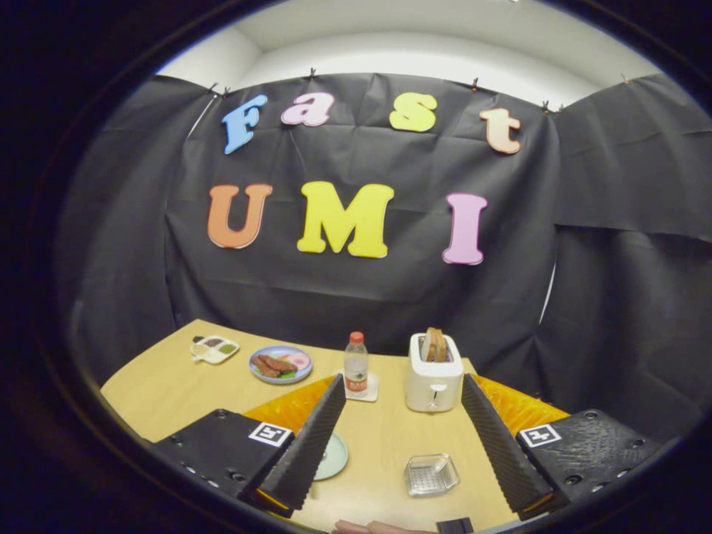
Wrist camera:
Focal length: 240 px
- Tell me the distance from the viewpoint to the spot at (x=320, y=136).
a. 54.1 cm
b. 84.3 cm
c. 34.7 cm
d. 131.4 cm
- b
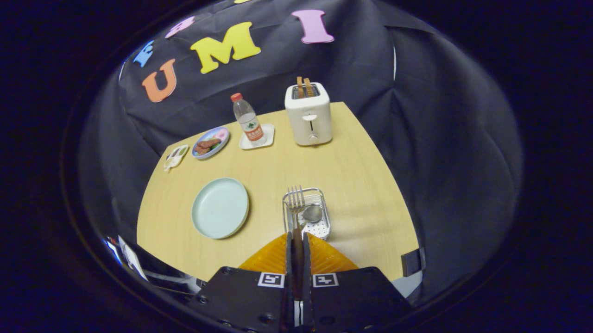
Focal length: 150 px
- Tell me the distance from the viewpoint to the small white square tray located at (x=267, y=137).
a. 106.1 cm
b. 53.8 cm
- b
